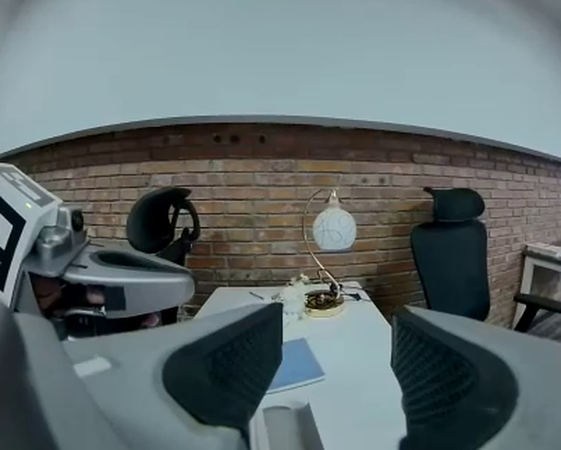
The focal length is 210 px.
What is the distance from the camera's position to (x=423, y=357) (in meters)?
0.061

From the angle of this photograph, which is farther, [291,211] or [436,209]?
[291,211]

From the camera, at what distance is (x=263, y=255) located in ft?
3.008

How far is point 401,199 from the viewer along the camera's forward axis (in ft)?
2.760

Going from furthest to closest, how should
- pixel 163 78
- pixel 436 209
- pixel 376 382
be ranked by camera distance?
pixel 163 78
pixel 436 209
pixel 376 382

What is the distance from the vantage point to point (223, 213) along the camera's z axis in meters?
0.909

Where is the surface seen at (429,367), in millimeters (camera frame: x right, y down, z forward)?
(50, 54, 57)

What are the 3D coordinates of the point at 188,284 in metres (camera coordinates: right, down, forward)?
(-0.079, 0.051, 0.181)

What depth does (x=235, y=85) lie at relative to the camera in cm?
70.8

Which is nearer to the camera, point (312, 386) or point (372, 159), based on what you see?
point (312, 386)

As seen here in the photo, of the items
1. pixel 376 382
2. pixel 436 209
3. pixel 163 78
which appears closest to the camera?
pixel 376 382

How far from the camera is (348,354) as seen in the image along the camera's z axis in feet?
1.485

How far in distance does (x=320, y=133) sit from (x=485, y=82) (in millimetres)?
931

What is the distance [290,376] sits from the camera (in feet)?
1.316

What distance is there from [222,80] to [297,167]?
45.4cm

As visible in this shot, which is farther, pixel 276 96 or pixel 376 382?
pixel 276 96

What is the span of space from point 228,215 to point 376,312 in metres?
0.676

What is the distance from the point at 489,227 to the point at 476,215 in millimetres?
343

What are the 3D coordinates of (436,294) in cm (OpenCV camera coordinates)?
(56.4, 27.9, 63.5)

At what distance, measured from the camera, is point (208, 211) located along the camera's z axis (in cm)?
91.2

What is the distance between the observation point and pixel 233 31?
67.7 cm

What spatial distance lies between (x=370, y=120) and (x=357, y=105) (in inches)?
3.15

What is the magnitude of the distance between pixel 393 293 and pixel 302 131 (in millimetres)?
858
